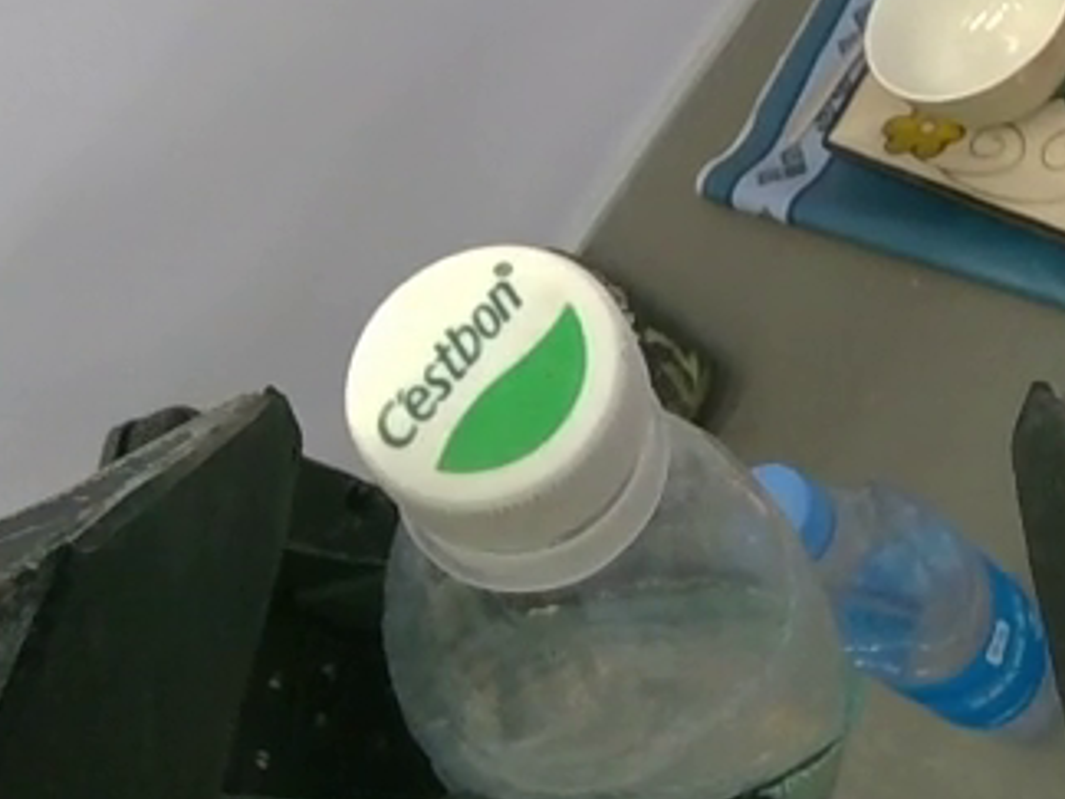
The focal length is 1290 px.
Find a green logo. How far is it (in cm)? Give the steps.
Location: (530, 396)
Opposite edges: (460, 471), (586, 341)
Size in pixels = √((586 − 460)² + (471 − 341)²) = 181 px
Actual size ≈ 1.8 cm
Distance = focal length × actual size ÷ size in pixels = 1290 × 1.8 ÷ 181 = 12.8 cm
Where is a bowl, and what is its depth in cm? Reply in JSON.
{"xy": [974, 24], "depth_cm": 71.0}
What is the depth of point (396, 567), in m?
0.205
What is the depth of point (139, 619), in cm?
10.4
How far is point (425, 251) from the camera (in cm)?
87.1
